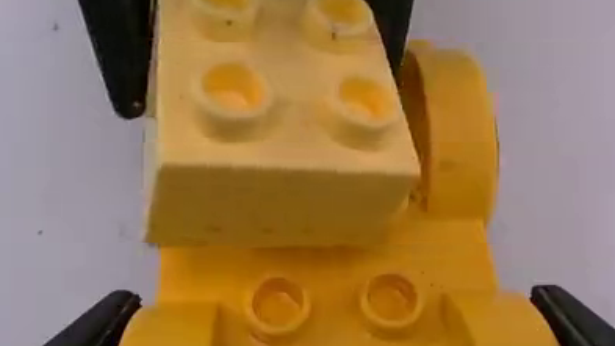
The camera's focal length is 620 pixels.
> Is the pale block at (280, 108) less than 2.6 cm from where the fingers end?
Nope
